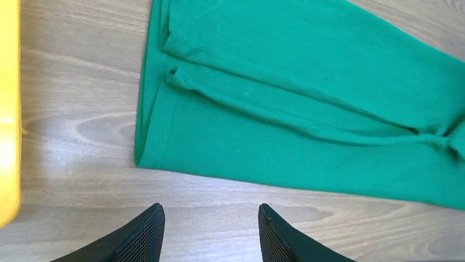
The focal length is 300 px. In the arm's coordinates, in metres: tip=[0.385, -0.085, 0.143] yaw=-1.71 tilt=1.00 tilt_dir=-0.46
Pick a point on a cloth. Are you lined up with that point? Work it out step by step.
Cloth: pixel (282, 85)
Going straight down, the gripper lands at: (151, 196)
Gap right in the image ~ 0.139 m
Gap up in the image ~ 0.116 m
Image right, in the arm's axes = (cos(yaw), sin(yaw)) = (cos(-1.71), sin(-1.71)) = (-0.139, -0.990)
Image up, in the arm's axes = (-sin(yaw), cos(yaw)) = (0.990, -0.139)
Move = gap right * image right + gap up * image up = 0.139 * (-0.139, -0.990) + 0.116 * (0.990, -0.139) = (0.096, -0.154) m
Goal = tip + move = (0.385, -0.085) + (0.096, -0.154) = (0.481, -0.239) m
Length of the move = sqrt(0.096**2 + (-0.154)**2) = 0.181 m
Lined up (within 0.02 m)? 0.181 >= 0.02, so no
